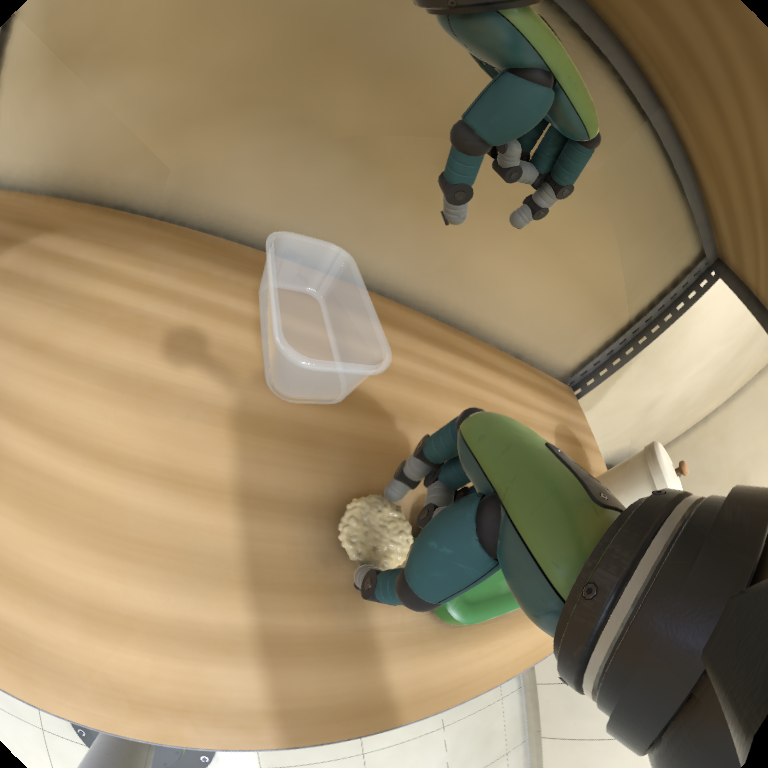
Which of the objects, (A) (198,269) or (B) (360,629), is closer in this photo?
(B) (360,629)

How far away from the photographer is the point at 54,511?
97mm

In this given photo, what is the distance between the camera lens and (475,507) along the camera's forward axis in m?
0.09

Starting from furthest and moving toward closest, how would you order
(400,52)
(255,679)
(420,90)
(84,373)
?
1. (420,90)
2. (400,52)
3. (84,373)
4. (255,679)

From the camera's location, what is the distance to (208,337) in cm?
22.6

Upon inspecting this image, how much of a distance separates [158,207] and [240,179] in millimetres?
113

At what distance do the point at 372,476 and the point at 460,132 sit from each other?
231 millimetres

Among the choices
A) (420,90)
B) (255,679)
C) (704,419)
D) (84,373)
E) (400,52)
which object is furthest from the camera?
(704,419)

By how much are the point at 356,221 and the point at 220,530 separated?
1.093 ft

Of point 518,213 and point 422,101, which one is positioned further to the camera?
point 422,101

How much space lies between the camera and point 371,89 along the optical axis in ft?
0.69

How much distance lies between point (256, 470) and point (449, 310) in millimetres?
361

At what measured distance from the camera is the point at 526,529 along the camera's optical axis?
0.07 meters

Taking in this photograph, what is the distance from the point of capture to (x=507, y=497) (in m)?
0.08

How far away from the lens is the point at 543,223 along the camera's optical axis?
34.1 centimetres

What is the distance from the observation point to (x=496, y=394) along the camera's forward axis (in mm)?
410

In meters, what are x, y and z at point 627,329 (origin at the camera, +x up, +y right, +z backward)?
(0.113, 0.505, -0.513)

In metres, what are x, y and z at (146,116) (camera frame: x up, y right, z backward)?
(0.282, -0.250, -0.177)

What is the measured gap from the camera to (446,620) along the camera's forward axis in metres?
0.17

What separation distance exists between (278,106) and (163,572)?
38.6 cm

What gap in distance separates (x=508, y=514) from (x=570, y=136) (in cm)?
18.8

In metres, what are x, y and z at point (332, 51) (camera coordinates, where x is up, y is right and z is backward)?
(0.309, -0.048, -0.173)

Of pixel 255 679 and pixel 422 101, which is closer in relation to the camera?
pixel 255 679
